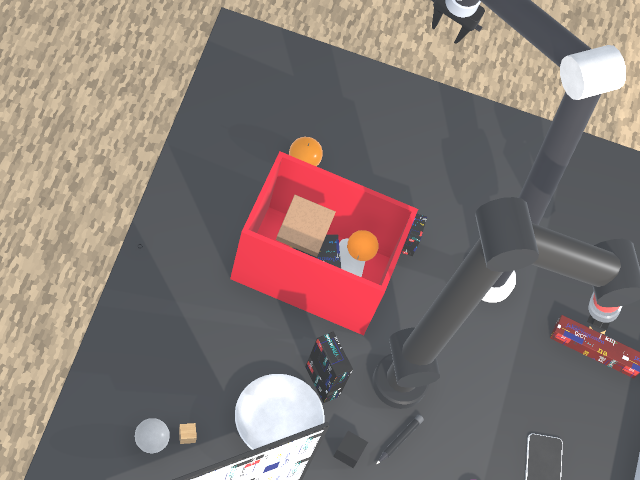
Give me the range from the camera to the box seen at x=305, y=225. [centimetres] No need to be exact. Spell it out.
two hundred seventy-seven centimetres
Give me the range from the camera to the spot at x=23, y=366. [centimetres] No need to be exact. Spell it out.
three hundred forty-six centimetres
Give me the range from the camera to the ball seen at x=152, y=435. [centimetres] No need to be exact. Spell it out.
two hundred sixty-four centimetres
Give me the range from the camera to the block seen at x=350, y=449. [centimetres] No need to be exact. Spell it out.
two hundred seventy-one centimetres
